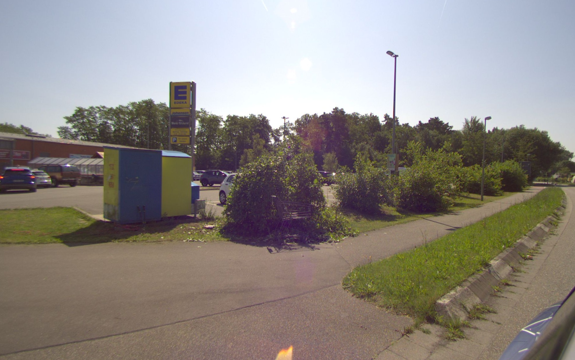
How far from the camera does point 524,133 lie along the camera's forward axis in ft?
251

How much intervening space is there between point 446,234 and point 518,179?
41.3 m

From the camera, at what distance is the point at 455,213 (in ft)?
47.3

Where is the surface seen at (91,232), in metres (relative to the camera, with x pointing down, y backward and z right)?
(1.28, -7.70, -4.96)

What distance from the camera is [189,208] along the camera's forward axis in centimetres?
1012

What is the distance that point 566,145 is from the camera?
247ft

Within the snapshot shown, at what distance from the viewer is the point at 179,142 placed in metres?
23.5

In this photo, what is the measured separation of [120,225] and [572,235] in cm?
1195

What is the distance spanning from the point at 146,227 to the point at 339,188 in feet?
28.4

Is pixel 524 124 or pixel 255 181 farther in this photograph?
pixel 524 124

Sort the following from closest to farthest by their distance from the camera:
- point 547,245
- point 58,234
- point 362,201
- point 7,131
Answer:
1. point 547,245
2. point 58,234
3. point 362,201
4. point 7,131

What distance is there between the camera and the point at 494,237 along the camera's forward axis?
23.0 feet

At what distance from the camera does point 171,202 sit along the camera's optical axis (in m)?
9.66

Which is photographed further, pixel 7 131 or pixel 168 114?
pixel 7 131

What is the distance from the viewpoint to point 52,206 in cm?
1112

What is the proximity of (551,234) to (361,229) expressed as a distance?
505cm

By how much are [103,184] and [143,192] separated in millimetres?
1476

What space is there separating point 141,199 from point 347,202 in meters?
9.81

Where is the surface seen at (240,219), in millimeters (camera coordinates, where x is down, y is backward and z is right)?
(1105, -8976, -1383)

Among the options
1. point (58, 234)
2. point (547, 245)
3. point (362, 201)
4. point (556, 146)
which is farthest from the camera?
point (556, 146)

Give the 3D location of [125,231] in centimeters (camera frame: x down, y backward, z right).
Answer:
(127, -779, -413)

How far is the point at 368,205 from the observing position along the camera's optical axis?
13665 millimetres

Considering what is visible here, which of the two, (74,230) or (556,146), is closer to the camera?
(74,230)
